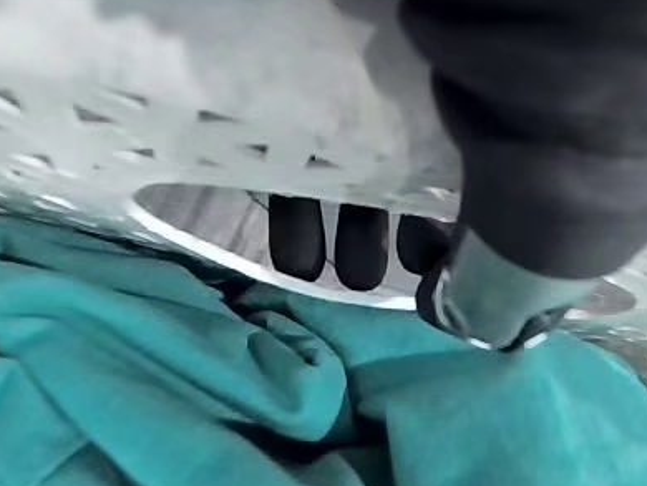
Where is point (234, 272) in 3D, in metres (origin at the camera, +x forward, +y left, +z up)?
(0.149, 0.026, -0.009)

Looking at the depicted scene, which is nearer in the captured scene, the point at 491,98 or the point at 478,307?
the point at 491,98

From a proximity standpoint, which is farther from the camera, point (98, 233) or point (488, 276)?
point (98, 233)

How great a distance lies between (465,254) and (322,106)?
0.115ft

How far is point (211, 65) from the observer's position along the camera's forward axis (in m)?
0.064

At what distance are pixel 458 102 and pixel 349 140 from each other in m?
0.018

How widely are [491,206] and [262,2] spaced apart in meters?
0.039

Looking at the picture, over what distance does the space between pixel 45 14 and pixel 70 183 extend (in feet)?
0.181

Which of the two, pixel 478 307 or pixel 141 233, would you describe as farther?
pixel 141 233

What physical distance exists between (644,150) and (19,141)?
101 millimetres

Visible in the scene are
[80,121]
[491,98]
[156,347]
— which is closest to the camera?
[491,98]

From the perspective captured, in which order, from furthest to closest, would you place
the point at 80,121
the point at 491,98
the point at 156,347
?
the point at 156,347 > the point at 80,121 > the point at 491,98

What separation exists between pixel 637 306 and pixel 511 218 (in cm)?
7.7

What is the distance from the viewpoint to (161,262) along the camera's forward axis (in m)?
0.147

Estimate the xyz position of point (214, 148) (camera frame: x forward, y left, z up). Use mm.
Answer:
(80, 17, 15)

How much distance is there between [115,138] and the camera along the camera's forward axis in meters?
0.084

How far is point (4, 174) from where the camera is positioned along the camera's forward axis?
11.5cm

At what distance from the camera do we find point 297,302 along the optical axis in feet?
0.499

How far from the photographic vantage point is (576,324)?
0.142 meters

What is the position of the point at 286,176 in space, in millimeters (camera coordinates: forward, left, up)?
(87, 7, 12)

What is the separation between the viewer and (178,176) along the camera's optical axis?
0.099 m

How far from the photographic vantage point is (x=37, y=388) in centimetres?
12.7

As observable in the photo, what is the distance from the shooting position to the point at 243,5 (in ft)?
0.200
